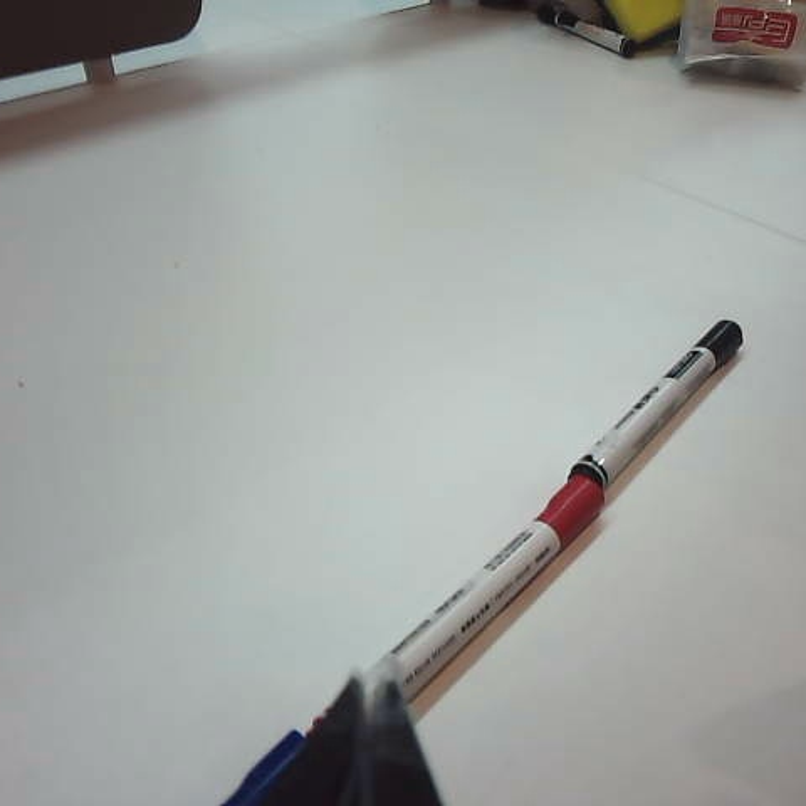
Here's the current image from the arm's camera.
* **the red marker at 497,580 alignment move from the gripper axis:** right 2.7 cm, down 10.5 cm
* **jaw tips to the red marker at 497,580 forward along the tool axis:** 14.1 cm
